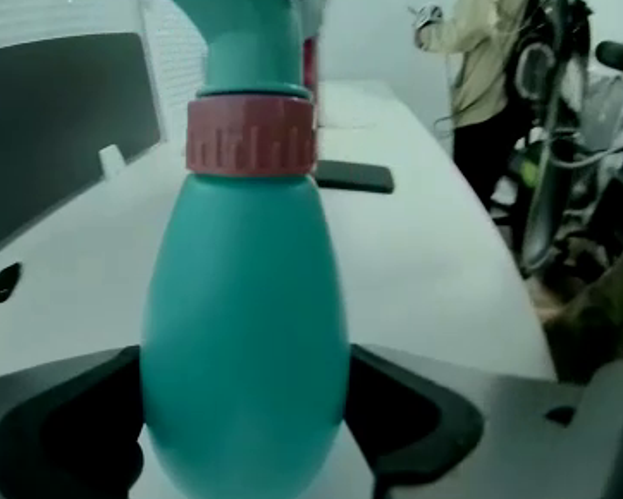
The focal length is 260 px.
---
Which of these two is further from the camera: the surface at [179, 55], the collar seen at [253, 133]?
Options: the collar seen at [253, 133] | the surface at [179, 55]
the surface at [179, 55]
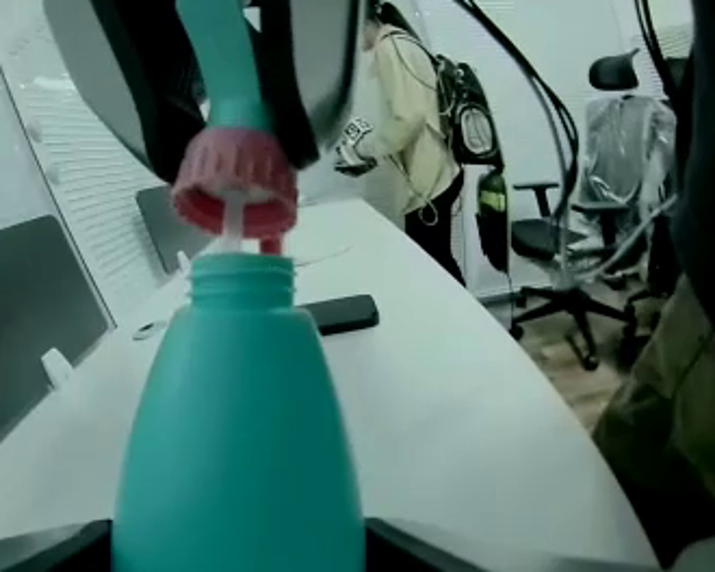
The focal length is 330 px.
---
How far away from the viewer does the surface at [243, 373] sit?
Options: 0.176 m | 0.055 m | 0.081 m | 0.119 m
0.055 m
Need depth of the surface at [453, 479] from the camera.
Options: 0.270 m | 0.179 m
0.179 m
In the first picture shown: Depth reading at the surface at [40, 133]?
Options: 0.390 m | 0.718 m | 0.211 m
0.211 m
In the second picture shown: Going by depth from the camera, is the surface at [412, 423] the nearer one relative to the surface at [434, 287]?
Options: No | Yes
Yes
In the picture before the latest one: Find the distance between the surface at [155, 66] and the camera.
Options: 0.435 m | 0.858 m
0.435 m
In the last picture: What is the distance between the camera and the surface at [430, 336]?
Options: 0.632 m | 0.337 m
0.337 m
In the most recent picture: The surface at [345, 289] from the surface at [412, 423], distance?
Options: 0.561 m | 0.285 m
0.285 m
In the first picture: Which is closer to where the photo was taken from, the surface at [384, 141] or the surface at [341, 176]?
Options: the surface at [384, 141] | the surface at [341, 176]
the surface at [341, 176]
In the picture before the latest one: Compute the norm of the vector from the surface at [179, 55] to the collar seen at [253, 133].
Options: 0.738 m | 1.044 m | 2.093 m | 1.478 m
0.738 m
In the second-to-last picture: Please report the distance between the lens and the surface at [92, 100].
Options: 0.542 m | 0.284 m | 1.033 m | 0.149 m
0.284 m
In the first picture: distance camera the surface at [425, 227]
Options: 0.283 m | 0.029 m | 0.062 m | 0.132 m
0.283 m
